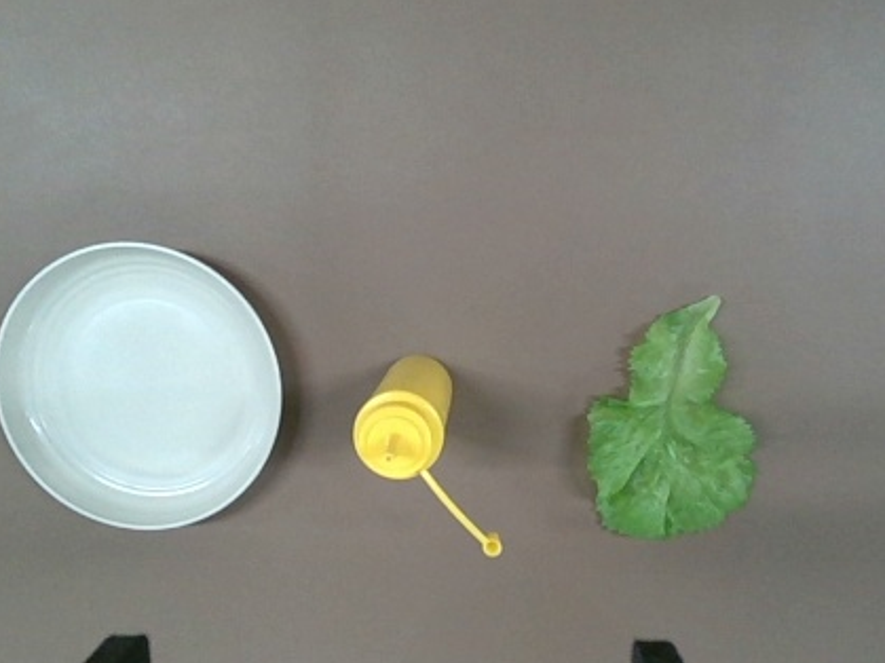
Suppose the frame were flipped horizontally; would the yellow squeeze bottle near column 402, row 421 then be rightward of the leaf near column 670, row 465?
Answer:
yes
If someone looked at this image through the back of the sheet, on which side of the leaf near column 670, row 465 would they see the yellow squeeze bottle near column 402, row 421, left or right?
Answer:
right
